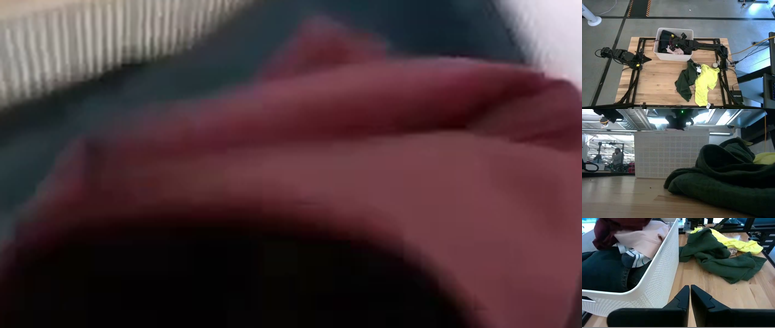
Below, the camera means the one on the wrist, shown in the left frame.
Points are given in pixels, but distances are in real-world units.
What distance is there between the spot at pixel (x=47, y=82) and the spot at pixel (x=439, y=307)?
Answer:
22.8 cm
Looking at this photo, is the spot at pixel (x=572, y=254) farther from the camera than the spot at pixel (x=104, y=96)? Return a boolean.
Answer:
false
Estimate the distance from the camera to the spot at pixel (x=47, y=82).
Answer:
27.4 cm
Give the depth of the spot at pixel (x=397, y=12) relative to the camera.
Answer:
26.6 cm
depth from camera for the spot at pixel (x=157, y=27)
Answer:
28.5 cm
